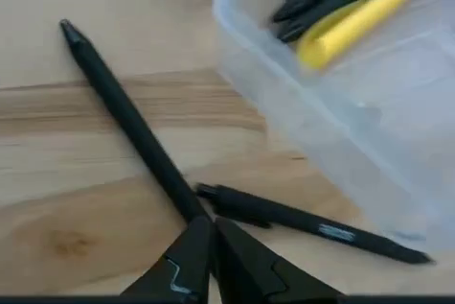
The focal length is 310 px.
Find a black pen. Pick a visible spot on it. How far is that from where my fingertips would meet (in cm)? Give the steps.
Where the fingertips would meet: at (212, 230), depth ≈ 11.0 cm
Black pen: at (134, 135), depth ≈ 13.6 cm
Forward = object depth − fingertip depth = 13.6 − 11.0 = 2.6 cm
Right of the fingertips ≈ -3.2 cm
Down from the fingertips ≈ -3.7 cm
Total distance = √(forward² + right² + down²) = √(2.6² + (-3.2)² + (-3.7)²) = 5.5 cm
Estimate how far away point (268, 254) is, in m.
0.08
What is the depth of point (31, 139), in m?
0.13
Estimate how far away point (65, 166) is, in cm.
13.3
